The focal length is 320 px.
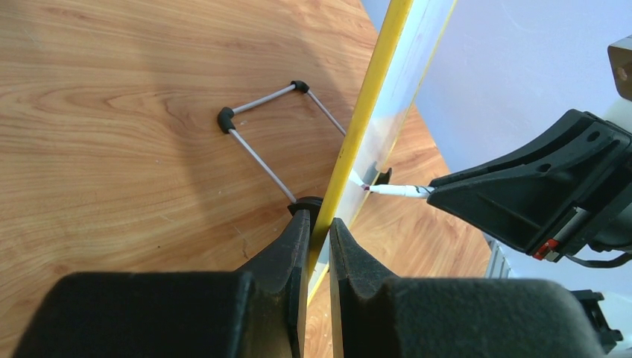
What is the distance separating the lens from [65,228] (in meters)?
0.166

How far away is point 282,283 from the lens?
0.236 feet

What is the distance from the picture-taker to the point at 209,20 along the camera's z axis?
319 mm

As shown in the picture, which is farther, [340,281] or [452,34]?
[452,34]

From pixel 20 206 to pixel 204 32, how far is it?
0.219 metres

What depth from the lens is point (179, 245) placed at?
0.206 m

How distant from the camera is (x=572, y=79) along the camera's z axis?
0.612 meters

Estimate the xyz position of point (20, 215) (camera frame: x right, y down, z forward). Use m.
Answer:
(-0.147, 0.016, 0.155)

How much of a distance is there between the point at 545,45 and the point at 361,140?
0.711 metres

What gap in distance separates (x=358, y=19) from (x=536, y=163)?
0.556 metres

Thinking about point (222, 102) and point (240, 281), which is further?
point (222, 102)

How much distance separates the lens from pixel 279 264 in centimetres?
8.7

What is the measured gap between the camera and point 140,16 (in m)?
0.257

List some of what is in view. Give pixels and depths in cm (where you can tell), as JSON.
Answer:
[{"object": "whiteboard", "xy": [360, 127], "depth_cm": 11.1}, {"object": "thin wire stand", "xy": [261, 162]}]

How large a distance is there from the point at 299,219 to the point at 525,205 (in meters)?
0.184

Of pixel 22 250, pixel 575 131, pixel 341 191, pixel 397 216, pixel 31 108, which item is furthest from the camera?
pixel 397 216

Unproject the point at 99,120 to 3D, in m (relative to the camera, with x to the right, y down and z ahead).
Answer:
(-0.140, -0.039, 0.201)

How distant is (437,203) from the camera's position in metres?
0.253
